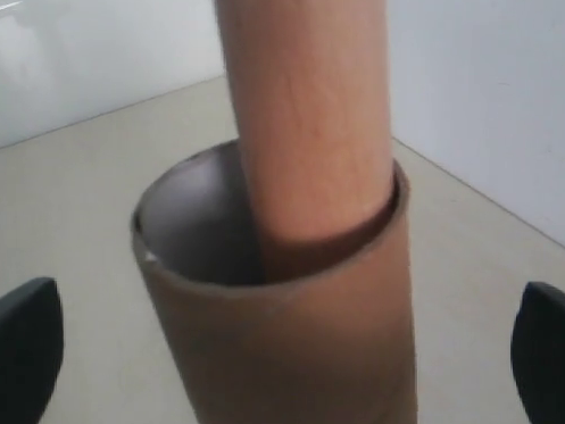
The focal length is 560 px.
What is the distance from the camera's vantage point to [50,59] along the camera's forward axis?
27.96 inches

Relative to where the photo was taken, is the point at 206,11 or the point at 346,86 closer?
the point at 346,86

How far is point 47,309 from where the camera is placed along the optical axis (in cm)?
11.3

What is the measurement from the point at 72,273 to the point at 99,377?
130 mm

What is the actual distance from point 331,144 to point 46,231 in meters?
0.549

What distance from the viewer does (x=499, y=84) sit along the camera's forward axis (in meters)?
0.432

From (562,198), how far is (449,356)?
0.490ft

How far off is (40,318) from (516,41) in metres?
0.389

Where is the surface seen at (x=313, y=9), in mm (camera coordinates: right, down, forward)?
(4, -26, 71)

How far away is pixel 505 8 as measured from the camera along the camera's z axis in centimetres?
39.7

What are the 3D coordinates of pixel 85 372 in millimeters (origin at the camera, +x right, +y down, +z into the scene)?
(-142, 115, 423)

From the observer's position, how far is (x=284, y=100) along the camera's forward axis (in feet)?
0.258

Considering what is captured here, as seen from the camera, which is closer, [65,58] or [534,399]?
[534,399]

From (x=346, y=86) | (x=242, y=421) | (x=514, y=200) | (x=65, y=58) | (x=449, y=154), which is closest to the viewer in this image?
(x=346, y=86)

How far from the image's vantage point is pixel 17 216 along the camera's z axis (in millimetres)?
603

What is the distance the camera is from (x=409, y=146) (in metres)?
0.586

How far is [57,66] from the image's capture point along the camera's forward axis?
28.31 inches

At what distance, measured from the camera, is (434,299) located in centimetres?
42.4

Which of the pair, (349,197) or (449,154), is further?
(449,154)

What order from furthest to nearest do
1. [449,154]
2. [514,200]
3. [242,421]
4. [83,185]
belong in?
[83,185] > [449,154] > [514,200] > [242,421]

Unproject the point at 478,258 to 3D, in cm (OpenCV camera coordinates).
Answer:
(15.6, 3.7, 45.0)
